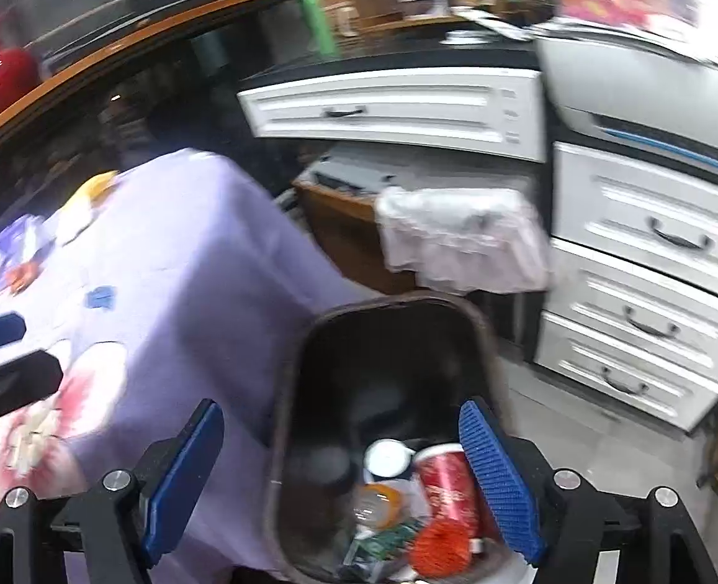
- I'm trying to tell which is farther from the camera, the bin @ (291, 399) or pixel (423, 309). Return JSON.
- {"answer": "pixel (423, 309)"}
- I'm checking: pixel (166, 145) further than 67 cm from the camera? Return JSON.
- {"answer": true}
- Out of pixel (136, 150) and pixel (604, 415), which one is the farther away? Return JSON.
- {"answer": "pixel (136, 150)"}
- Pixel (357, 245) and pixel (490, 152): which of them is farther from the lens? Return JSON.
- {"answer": "pixel (357, 245)"}
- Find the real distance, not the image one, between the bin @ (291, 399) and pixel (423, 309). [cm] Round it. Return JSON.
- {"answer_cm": 17}
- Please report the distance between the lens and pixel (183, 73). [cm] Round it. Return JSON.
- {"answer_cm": 165}
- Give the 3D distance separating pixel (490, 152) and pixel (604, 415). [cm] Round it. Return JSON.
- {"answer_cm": 64}
